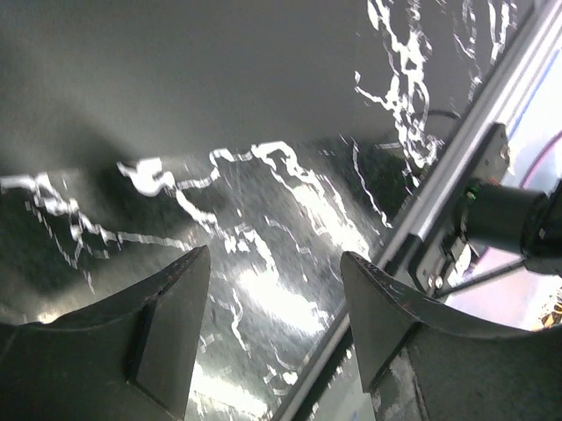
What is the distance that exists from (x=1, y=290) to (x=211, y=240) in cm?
8.7

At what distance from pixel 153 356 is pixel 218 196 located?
0.340 ft

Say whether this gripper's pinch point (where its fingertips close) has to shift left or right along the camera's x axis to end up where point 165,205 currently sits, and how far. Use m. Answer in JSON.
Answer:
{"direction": "left", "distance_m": 0.053}

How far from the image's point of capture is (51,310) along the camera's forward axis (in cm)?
13.9

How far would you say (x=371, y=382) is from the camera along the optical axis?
10.5 centimetres

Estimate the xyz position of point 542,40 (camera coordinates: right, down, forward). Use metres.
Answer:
(0.310, -0.206, 0.404)

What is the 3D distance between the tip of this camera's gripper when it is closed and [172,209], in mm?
56

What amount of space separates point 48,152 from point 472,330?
0.477ft

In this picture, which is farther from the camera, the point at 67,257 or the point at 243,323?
the point at 243,323

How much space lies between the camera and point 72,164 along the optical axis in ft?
0.434

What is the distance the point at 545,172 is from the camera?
498 millimetres

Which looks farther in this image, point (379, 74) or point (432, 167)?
point (432, 167)

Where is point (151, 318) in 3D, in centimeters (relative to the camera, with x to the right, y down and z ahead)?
(-3.1, 2.5, 8.0)

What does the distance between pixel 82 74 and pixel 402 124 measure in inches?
8.56

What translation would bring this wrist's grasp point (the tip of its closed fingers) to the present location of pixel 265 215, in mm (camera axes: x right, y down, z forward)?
(-8, -18, 50)

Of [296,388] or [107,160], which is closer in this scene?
[107,160]

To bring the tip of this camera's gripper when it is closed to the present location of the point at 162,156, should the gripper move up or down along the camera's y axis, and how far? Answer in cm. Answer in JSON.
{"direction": "up", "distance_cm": 4.5}

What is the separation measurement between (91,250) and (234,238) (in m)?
0.070

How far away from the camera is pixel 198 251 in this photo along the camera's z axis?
0.139 m

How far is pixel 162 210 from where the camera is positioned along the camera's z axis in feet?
0.522

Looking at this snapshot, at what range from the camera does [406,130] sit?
27.0 centimetres

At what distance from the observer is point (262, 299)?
0.212 meters

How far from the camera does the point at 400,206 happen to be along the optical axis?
0.289 metres

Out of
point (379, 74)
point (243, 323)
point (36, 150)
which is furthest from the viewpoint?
point (379, 74)

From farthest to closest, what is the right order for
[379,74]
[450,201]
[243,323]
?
[450,201]
[379,74]
[243,323]

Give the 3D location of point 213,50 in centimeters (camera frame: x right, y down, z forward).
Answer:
(-3.2, -7.6, 15.8)

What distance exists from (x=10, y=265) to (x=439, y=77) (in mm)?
310
